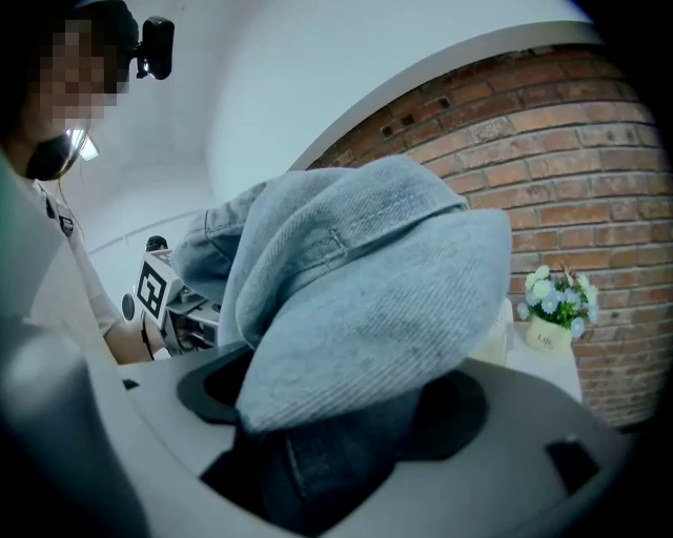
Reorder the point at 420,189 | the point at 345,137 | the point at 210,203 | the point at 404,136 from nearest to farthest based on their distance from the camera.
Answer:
the point at 420,189 < the point at 404,136 < the point at 345,137 < the point at 210,203

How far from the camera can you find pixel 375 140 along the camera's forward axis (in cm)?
42.3

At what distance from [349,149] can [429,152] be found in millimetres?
284

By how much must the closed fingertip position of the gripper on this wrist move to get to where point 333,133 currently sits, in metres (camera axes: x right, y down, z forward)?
(0.015, -0.484, 0.312)

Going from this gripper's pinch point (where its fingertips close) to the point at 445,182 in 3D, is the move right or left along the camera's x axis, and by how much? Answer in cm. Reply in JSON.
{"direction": "right", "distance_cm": 31.4}

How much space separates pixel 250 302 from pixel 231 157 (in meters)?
1.419

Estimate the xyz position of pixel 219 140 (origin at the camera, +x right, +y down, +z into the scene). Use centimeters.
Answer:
(-105.1, -120.9, 105.8)

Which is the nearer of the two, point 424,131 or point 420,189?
point 420,189

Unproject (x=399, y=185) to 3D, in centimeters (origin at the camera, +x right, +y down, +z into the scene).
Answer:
(3.8, -4.7, 7.9)

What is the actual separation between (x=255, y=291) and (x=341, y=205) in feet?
0.231

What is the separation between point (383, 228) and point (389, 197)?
1.9 centimetres

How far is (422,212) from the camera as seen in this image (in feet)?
0.254

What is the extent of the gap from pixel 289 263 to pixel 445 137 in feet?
1.671

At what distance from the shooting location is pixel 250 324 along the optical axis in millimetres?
91

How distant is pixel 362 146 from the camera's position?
0.464m

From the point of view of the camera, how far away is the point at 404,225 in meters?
0.079

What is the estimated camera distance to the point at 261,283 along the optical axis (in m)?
0.089

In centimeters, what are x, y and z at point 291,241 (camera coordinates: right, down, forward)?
(-2.2, -1.5, 8.6)

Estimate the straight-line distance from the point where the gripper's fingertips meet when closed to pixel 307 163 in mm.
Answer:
684

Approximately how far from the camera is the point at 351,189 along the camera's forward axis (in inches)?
3.27

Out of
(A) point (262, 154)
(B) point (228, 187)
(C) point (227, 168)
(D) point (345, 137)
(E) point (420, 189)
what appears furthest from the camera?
(B) point (228, 187)

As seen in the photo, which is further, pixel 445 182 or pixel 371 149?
pixel 371 149

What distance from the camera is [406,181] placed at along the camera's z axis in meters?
0.079

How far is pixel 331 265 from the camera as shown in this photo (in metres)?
0.088

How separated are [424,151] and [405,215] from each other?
45.6 centimetres

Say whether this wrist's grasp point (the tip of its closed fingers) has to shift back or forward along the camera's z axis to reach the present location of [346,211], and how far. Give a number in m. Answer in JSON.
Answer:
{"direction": "back", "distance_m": 0.023}

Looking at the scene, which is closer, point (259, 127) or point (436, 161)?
point (436, 161)
